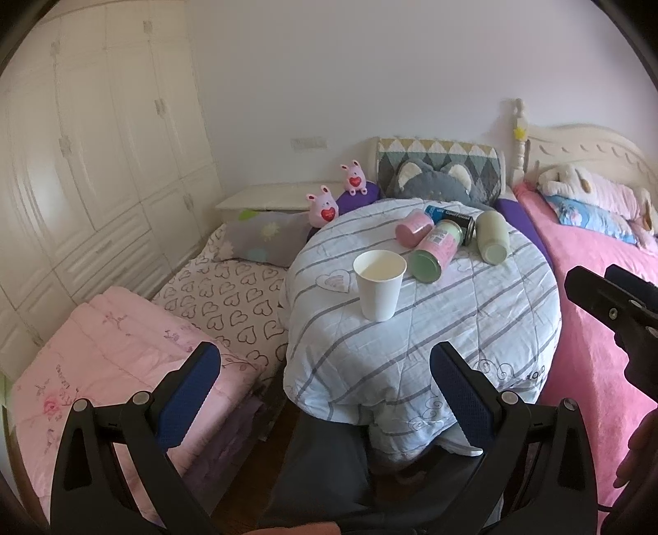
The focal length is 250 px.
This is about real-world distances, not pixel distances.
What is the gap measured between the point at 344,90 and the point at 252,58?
73.2 cm

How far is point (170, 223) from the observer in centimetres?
165.7

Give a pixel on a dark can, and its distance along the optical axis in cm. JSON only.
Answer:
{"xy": [450, 216], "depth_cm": 48.1}

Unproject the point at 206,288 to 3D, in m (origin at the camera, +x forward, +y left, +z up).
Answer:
(1.216, 0.606, -0.091)

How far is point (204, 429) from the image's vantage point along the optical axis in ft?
1.660

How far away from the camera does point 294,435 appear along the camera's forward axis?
412mm

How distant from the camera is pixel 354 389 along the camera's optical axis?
36.8 centimetres

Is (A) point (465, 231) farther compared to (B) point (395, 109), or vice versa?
(B) point (395, 109)

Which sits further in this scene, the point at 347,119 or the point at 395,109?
the point at 347,119

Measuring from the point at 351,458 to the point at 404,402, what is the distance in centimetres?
18.3

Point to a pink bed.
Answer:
(591, 370)

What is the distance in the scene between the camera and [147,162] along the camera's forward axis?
4.435ft

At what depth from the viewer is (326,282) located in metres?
0.455

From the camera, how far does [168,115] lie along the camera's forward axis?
4.525 ft

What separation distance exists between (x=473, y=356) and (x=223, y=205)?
1783mm

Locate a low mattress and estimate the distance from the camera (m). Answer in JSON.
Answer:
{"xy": [123, 350], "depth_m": 0.591}

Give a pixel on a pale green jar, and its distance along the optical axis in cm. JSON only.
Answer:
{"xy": [492, 243], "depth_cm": 40.0}

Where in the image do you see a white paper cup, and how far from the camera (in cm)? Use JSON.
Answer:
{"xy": [379, 285], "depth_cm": 31.5}

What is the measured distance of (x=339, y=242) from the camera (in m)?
0.557

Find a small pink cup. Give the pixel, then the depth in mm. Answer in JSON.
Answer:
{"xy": [413, 229], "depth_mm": 483}

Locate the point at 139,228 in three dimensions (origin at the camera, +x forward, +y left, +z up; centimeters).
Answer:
(141.7, 128.6, 30.0)

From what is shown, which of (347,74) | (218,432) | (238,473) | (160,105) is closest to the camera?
(218,432)

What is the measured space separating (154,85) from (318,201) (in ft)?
5.481
